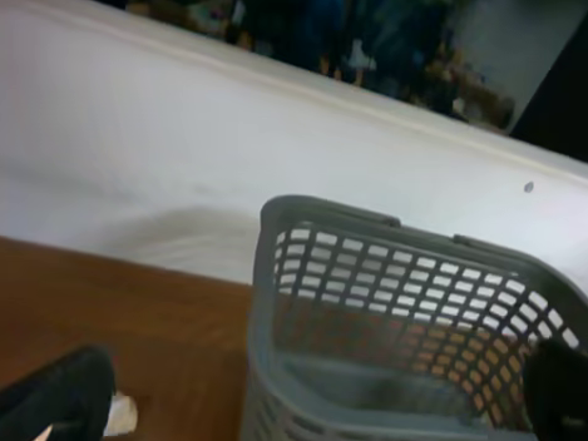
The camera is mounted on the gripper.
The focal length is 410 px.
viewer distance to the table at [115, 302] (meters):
0.648
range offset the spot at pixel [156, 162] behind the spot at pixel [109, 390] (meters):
0.541
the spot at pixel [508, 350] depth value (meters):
0.565
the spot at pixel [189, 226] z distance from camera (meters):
0.702
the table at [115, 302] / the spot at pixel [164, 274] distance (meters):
0.099
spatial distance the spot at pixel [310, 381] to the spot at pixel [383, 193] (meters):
0.318
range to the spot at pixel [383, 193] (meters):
0.675
